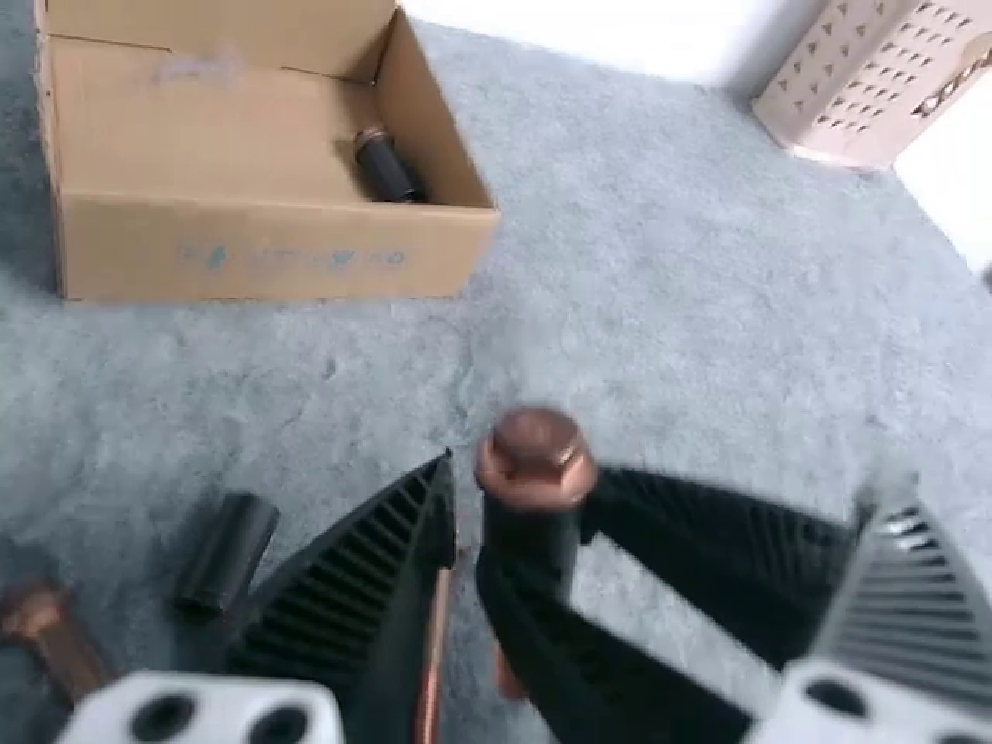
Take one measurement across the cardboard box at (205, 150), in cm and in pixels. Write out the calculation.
Real size ≈ 15.4 cm
Edge pixels: (45, 150), (465, 150)
Size in the image = 465 - 45 = 420 px
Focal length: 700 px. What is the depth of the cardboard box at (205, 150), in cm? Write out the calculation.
Depth = focal length · real size / size in the image = 700 · 15.4 / 420 = 25.7 cm
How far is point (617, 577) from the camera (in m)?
0.260
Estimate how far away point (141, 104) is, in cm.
30.0
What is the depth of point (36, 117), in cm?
27.6
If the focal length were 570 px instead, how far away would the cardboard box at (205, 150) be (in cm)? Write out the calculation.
Depth = focal length · real size / size in the image = 570 · 15.4 / 420 = 20.9 cm
